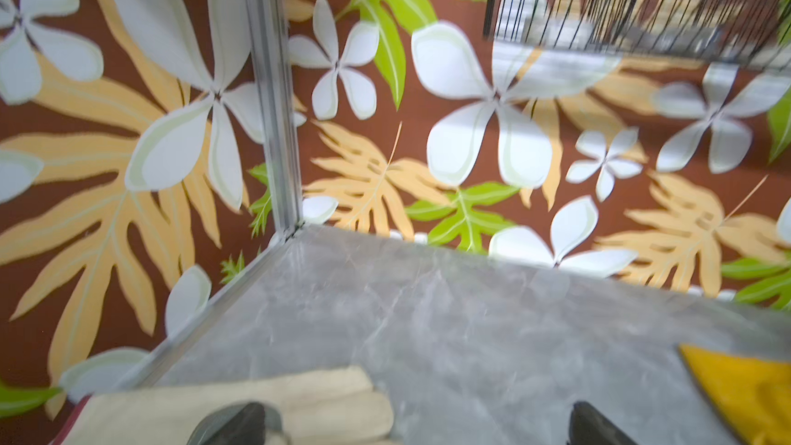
> How far left or right should I steer the arm to line up with the cream glove at (312, 404)? Reply in plain English.
Just about 0.085 metres left.
> What's the approach distance from the fingertips to the cream glove at (312, 404)? Reply in plain English.
About 0.115 metres along the axis.
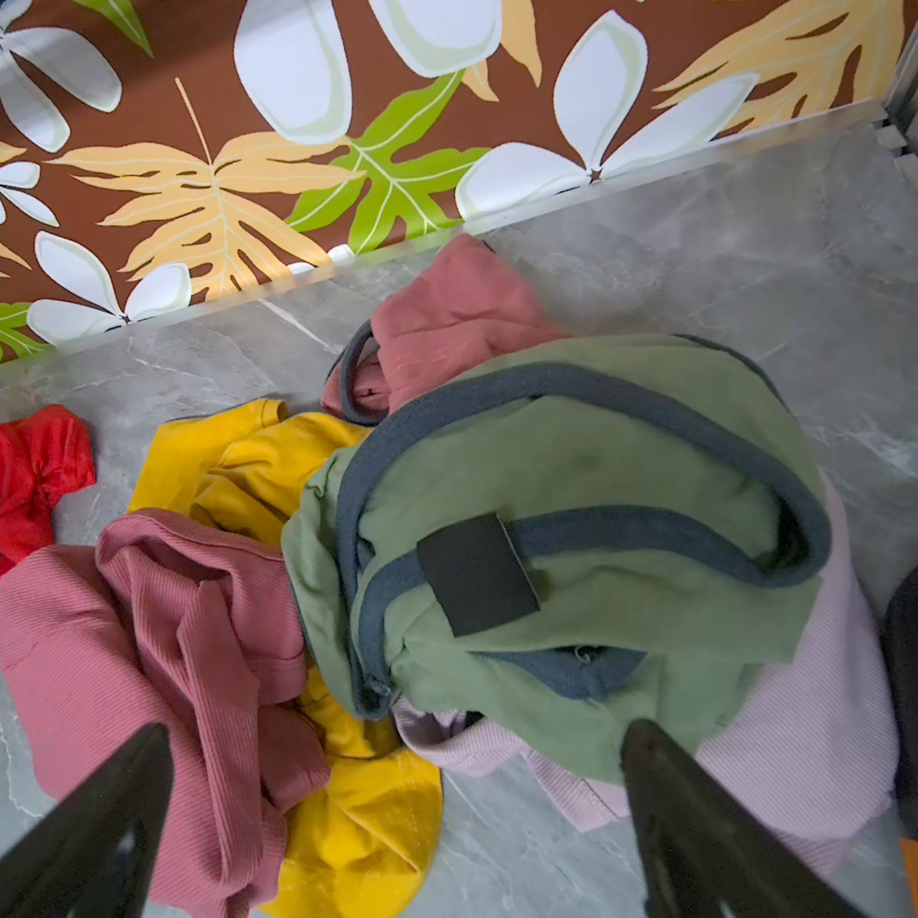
> How far left or right should I steer the arm to line up with the olive cloth at (574, 476)? Reply in plain English.
Just about 0.074 metres right.
> What's the approach distance from the fingertips to the olive cloth at (574, 476)? Reply in plain English.
About 0.115 metres along the axis.
